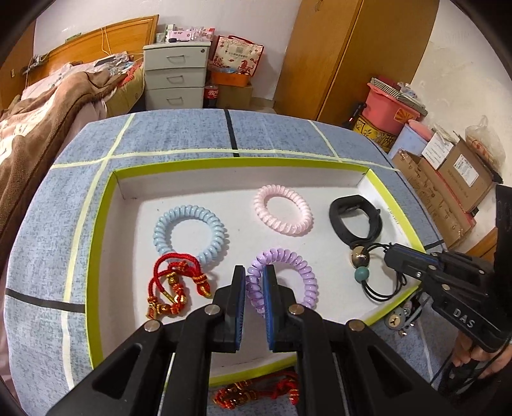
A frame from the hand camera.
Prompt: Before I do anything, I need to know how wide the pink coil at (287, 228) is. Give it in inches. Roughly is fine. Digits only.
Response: 2

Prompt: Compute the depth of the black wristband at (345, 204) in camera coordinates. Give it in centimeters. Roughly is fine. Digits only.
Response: 18

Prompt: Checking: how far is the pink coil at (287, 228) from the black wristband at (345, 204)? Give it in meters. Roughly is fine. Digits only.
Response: 0.07

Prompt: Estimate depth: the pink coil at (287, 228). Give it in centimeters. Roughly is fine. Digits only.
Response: 16

